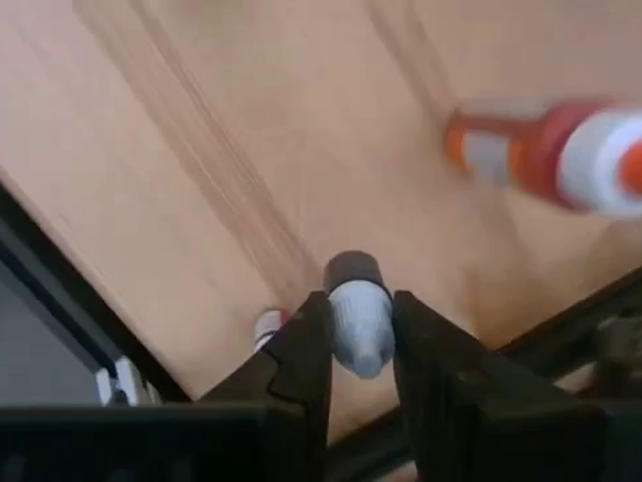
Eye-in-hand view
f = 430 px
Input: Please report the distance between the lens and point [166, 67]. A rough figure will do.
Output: 18 cm
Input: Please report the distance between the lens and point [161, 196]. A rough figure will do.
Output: 19 cm
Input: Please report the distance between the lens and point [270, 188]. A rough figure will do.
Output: 19 cm
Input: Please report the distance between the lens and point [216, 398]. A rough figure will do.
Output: 6 cm
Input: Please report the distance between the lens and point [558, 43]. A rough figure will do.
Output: 19 cm
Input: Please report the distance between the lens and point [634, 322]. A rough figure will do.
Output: 21 cm
